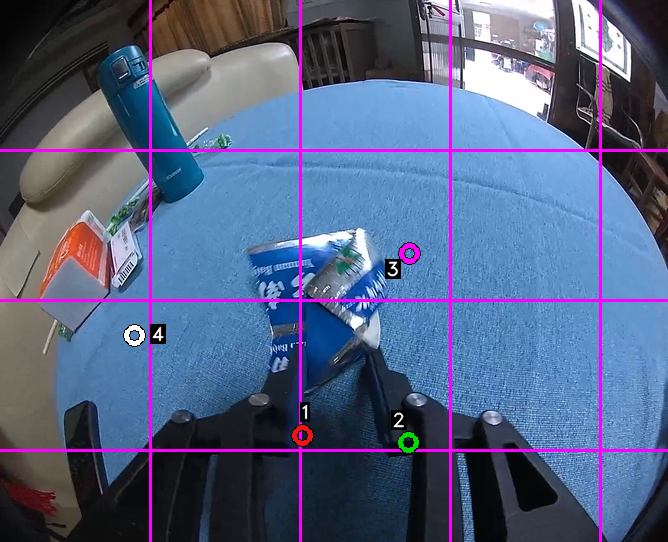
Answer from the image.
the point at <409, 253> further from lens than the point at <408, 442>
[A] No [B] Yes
B
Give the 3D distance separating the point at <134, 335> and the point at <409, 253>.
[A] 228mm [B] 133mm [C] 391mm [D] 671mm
A
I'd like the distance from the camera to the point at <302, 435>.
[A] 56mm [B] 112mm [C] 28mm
B
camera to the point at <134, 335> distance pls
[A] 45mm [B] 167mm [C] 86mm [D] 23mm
B
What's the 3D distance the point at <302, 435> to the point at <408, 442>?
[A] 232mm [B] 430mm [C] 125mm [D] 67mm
D
